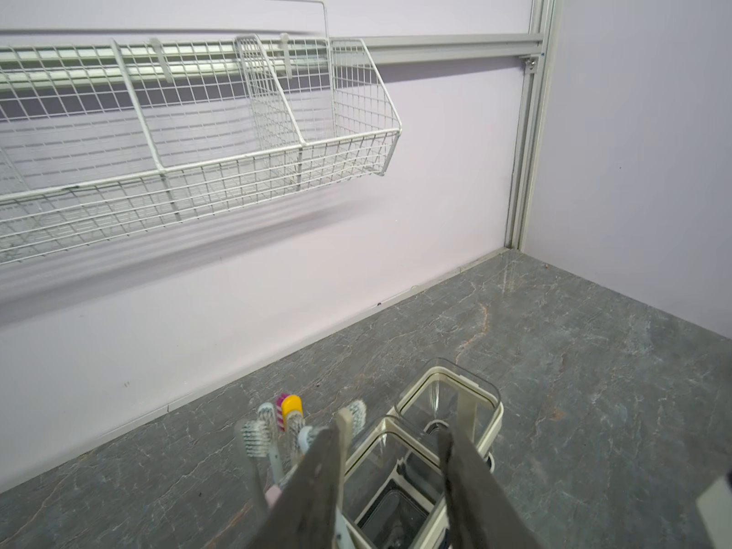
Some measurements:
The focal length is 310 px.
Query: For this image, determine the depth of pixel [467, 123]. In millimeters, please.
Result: approximately 576 mm
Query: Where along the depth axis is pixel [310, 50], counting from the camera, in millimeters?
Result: approximately 374 mm
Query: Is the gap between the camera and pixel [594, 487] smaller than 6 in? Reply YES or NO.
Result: NO
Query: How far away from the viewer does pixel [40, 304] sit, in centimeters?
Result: approximately 36.9 cm
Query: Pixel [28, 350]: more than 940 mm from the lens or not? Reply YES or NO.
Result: NO
